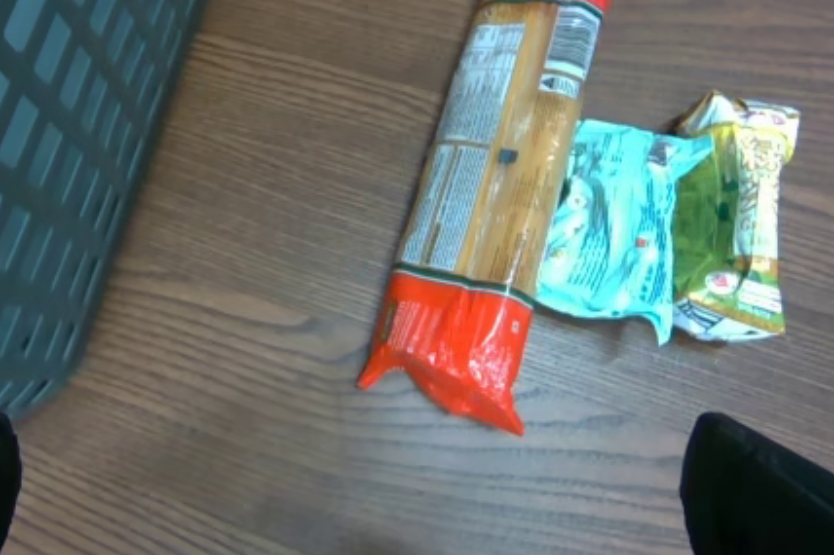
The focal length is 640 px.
Question: Once the picture is given a quarter turn to the right, is the long orange-red package positioned lower or higher than the teal packet at (606,261)?
Answer: Higher

Question: From the camera's view, which side of the teal packet at (606,261) should you push, left or right, to slide it away from the long orange-red package?
Answer: Left

